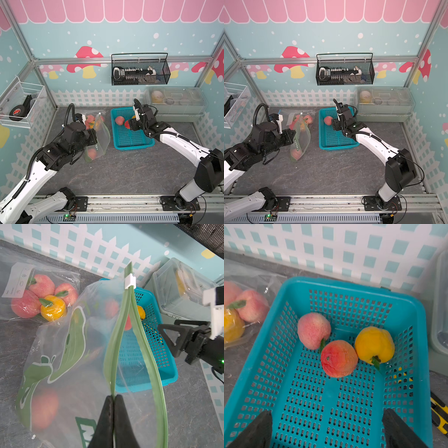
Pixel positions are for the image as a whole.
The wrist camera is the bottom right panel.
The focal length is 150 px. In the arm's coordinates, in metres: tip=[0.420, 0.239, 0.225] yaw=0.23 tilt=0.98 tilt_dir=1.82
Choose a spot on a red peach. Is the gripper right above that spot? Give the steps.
Red peach: pixel (339, 358)
Going straight down, the gripper lands at: (330, 426)
Gap right in the picture ≈ 0.016 m
Gap up in the picture ≈ 0.099 m
Picture right, in the arm's axes = (cos(yaw), sin(yaw)) = (cos(0.23), sin(0.23)) = (0.974, 0.228)
Picture up, in the arm's axes = (-sin(yaw), cos(yaw)) = (-0.228, 0.974)
Move = gap right × picture right + gap up × picture up = 0.016 × (0.974, 0.228) + 0.099 × (-0.228, 0.974) = (-0.007, 0.100) m
Goal = tip + move = (0.420, 0.239) + (-0.007, 0.100) = (0.413, 0.339) m
Distance to move = √((-0.007)² + 0.100²) = 0.100 m
Lined up (within 0.02 m)? 0.100 ≥ 0.02, so no
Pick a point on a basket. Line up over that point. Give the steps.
Basket: pixel (265, 349)
Going straight down, the gripper lands at: (330, 426)
Gap right in the picture ≈ -0.107 m
Gap up in the picture ≈ 0.103 m
Picture right, in the arm's axes = (cos(yaw), sin(yaw)) = (cos(0.23), sin(0.23)) = (0.974, 0.228)
Picture up, in the arm's axes = (-sin(yaw), cos(yaw)) = (-0.228, 0.974)
Move = gap right × picture right + gap up × picture up = -0.107 × (0.974, 0.228) + 0.103 × (-0.228, 0.974) = (-0.128, 0.076) m
Goal = tip + move = (0.420, 0.239) + (-0.128, 0.076) = (0.292, 0.315) m
Distance to move = √((-0.128)² + 0.076²) = 0.149 m
Lined up before the move (within 0.02 m)? 0.149 ≥ 0.02, so no
